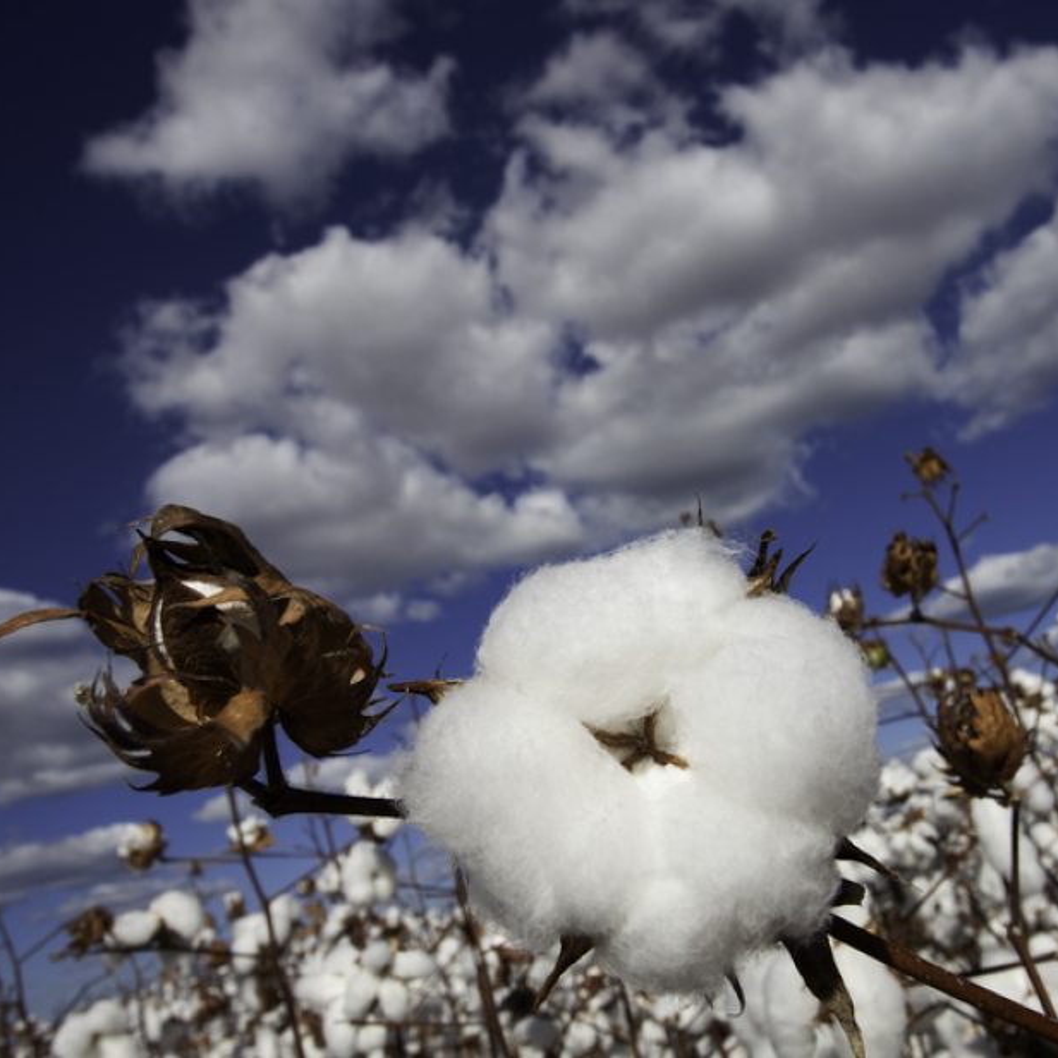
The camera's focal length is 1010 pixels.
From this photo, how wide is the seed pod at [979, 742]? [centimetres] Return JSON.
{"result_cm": 3.5}
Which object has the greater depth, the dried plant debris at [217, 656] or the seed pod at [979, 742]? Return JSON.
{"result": "seed pod"}
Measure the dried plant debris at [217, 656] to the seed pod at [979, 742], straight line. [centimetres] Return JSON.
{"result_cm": 21.9}
